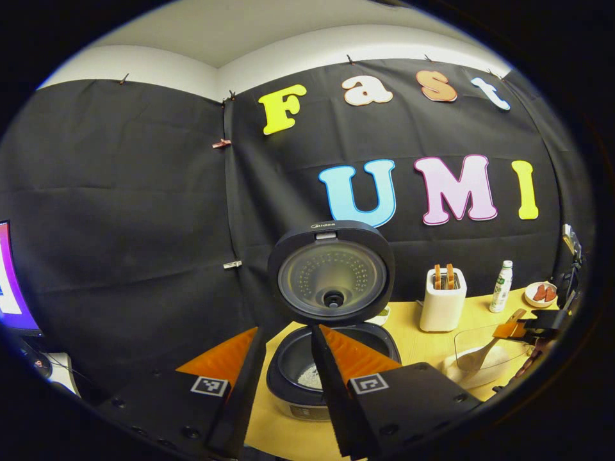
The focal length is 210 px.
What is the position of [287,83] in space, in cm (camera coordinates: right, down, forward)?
(-7.9, -95.4, 87.9)

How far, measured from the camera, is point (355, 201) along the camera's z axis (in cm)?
84.6

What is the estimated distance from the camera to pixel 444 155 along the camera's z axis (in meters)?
0.672

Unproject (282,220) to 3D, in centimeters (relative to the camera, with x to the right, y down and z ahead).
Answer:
(-11.5, -5.3, 95.5)

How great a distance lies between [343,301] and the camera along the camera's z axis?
1.356 ft

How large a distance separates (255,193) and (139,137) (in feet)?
2.214

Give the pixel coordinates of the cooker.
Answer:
(291,393)

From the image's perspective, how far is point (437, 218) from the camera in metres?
0.722

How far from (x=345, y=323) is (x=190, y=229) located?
0.762 meters

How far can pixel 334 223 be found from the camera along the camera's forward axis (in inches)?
13.53

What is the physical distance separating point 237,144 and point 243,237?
0.616 m

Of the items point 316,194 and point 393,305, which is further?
point 316,194

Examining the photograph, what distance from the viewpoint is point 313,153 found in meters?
0.889

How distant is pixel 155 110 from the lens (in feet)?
2.009

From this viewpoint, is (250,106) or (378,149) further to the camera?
(250,106)

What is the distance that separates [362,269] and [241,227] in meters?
0.824

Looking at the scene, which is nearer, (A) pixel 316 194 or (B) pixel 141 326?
(B) pixel 141 326

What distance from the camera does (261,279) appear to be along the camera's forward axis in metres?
1.028
